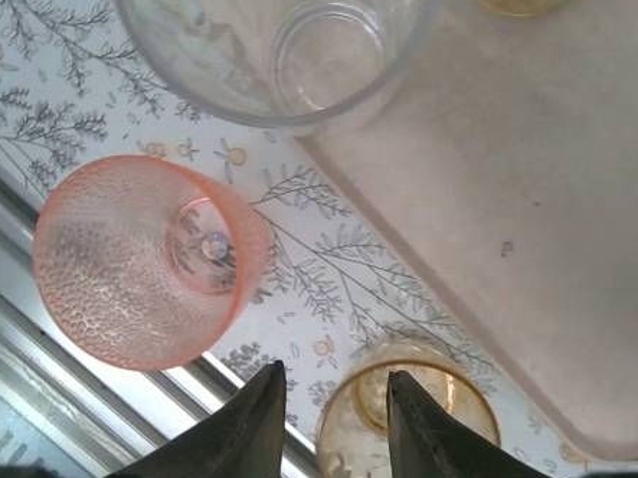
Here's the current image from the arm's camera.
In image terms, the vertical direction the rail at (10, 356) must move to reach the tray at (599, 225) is up.
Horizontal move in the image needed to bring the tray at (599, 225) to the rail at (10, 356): left.
